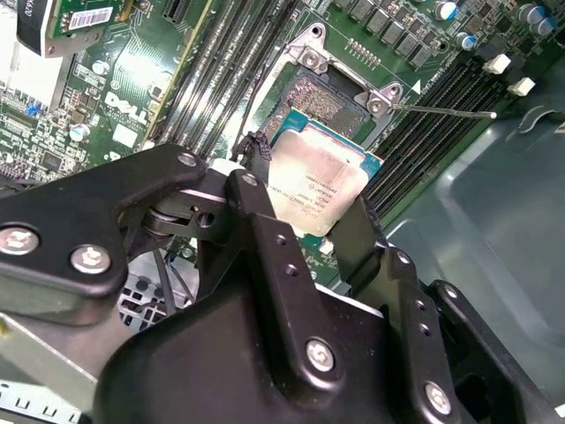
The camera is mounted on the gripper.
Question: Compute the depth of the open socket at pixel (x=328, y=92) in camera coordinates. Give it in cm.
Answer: 20.2 centimeters

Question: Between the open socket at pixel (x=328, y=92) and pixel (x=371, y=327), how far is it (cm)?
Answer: 15.0 centimeters

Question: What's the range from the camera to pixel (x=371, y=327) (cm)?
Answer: 8.9 centimeters

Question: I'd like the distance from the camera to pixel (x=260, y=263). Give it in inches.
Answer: 3.1 inches

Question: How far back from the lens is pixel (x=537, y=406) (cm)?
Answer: 8.5 centimeters

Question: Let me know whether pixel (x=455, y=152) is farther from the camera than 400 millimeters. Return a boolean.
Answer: false

